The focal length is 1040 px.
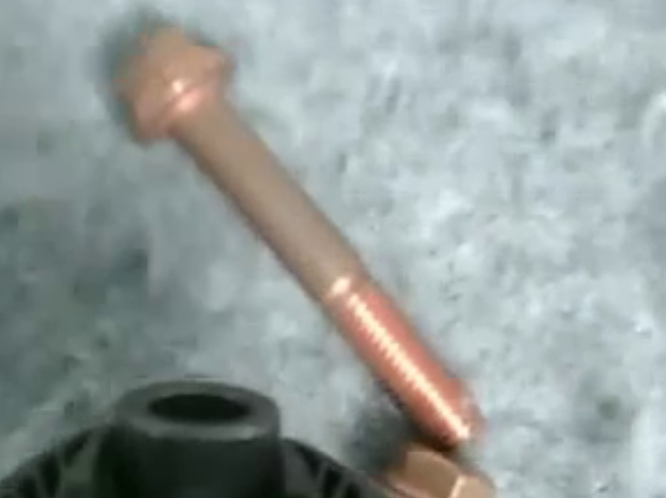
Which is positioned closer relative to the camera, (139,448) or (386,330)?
(139,448)

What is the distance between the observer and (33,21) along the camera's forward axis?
16.4 cm

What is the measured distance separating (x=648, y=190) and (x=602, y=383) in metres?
0.03

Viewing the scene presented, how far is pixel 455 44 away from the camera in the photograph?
166mm

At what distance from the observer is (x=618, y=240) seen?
163mm

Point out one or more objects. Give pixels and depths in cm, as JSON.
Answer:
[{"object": "copper bolt", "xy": [289, 234], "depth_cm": 15.3}]

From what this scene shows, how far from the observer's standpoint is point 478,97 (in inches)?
6.51

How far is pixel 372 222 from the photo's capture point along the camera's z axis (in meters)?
0.16

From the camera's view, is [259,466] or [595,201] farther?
[595,201]

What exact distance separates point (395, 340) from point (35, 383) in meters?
0.06

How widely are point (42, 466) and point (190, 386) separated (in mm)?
22

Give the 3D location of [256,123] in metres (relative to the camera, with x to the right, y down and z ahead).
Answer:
(-0.012, -0.020, 0.164)

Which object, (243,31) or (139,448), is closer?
(139,448)

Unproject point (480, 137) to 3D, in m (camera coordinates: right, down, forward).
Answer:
(0.023, -0.017, 0.165)

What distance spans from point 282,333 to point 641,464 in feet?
0.19

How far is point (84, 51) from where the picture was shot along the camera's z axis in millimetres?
164

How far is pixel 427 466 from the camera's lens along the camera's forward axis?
146 mm

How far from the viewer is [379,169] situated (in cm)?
16.3
